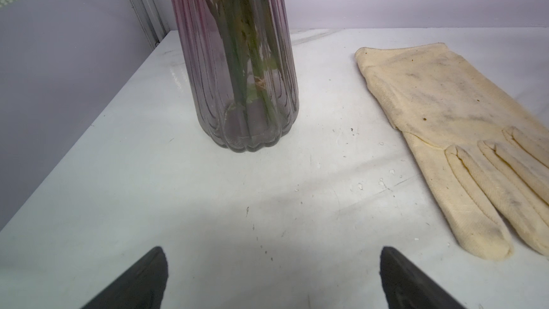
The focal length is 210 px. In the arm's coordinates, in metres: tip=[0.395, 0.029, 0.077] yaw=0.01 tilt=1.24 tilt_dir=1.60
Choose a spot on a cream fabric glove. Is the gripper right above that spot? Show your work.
Cream fabric glove: pixel (491, 159)
Spot straight below the gripper: (282, 291)
Gap right in the picture ≈ 0.183 m
Gap up in the picture ≈ 0.084 m
Picture right, in the arm's axes = (cos(yaw), sin(yaw)) = (cos(0.01), sin(0.01)) = (1.000, 0.010)
Picture up, in the arm's axes = (-sin(yaw), cos(yaw)) = (-0.010, 1.000)
Move = gap right · picture right + gap up · picture up = 0.183 · (1.000, 0.010) + 0.084 · (-0.010, 1.000) = (0.182, 0.086) m
Target = tip + move = (0.395, 0.029) + (0.182, 0.086) = (0.577, 0.115) m
Length of the move = √(0.182² + 0.086²) = 0.201 m
Lined up (within 0.02 m)? 0.201 ≥ 0.02, so no
